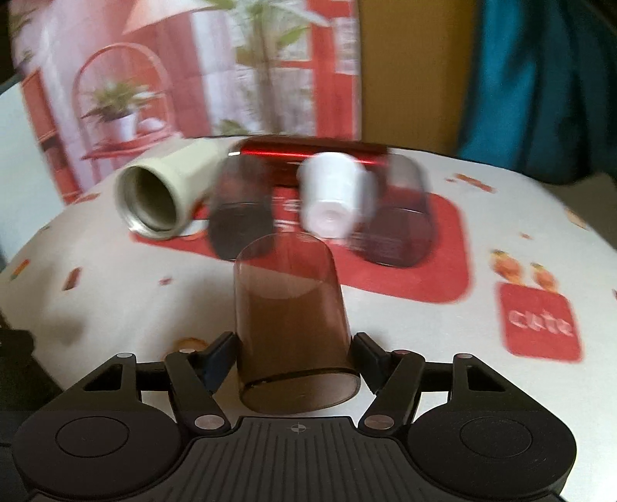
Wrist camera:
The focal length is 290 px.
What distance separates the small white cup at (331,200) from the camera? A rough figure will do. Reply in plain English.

Depth: 229 millimeters.

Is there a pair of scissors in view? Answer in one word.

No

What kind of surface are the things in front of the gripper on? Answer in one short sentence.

They are on a white surface with a red and orange printed pattern.

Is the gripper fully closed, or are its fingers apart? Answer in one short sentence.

The gripper's fingers are apart, with a cup between them.

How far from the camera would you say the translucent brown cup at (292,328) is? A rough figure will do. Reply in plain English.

115 millimeters or so.

